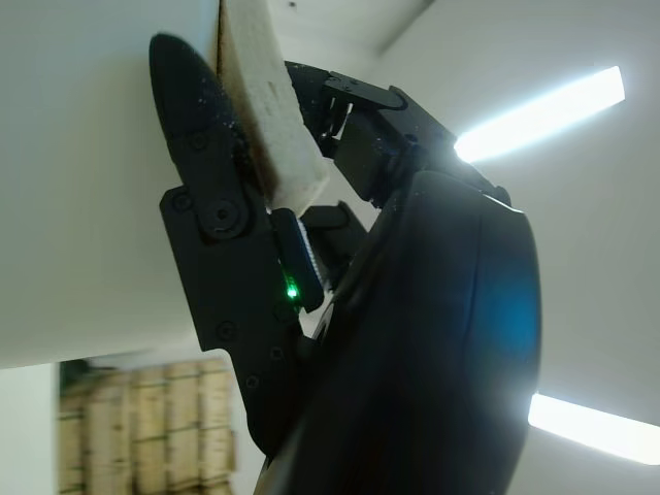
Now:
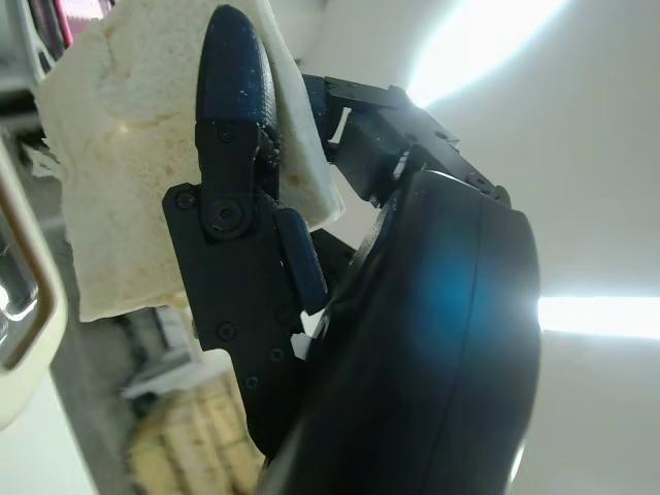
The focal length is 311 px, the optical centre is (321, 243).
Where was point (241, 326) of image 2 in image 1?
on the gripper
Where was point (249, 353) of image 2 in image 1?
on the gripper
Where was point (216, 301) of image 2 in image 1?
on the gripper
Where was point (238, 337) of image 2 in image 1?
on the gripper
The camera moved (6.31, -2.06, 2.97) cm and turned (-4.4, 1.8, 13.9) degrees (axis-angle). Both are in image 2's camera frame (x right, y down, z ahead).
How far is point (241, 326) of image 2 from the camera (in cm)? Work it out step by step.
Match in image 1: it moves with the camera, so can't triangulate
Depth ≈ 7.3 cm
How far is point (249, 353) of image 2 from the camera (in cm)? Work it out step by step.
Match in image 1: it moves with the camera, so can't triangulate
Depth ≈ 7.2 cm
